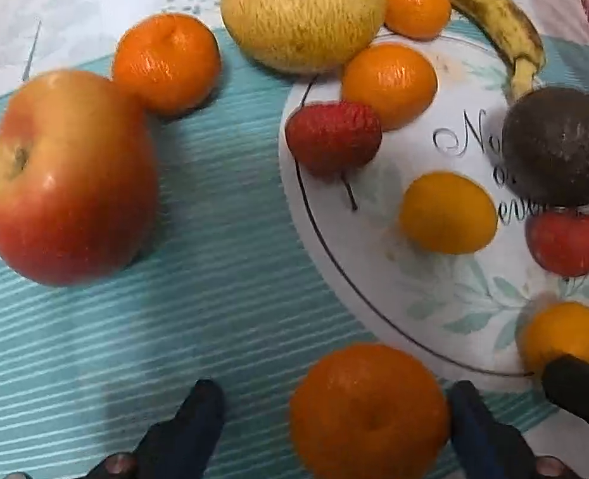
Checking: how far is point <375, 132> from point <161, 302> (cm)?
Around 9.7 cm
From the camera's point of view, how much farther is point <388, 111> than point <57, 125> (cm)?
Around 5.7 cm
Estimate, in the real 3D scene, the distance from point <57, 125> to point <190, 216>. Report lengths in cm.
Around 6.5 cm
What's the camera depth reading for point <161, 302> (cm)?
Around 13.1 cm
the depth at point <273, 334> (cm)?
Around 13.1 cm
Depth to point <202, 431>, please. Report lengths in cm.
Around 9.2 cm
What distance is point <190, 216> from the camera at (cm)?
Around 14.4 cm
